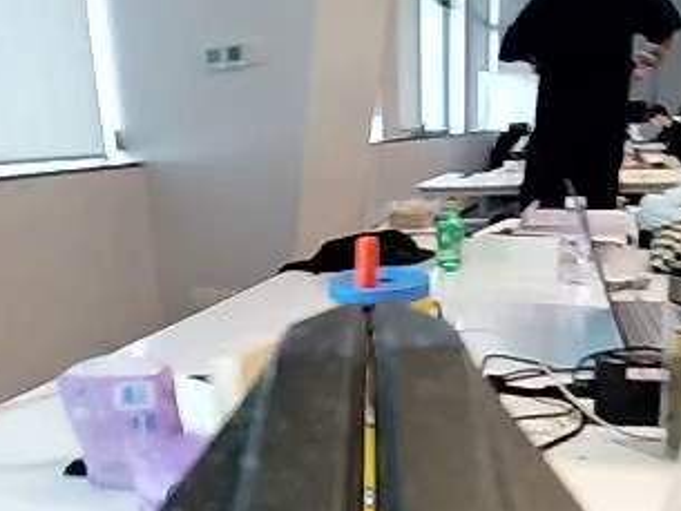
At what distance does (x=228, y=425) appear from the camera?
0.07m

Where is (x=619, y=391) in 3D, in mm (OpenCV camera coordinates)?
(290, 142, 691)

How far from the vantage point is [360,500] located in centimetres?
6.1

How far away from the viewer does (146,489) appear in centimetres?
55.8

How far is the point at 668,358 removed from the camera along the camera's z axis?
0.62 metres

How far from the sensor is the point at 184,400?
585 millimetres

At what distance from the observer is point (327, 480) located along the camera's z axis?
6.1cm

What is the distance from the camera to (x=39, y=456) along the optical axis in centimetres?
71.2

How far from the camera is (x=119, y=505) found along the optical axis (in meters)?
0.60

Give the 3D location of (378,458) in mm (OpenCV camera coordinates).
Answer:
(4, 20, 64)

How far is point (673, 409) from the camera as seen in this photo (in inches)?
24.56
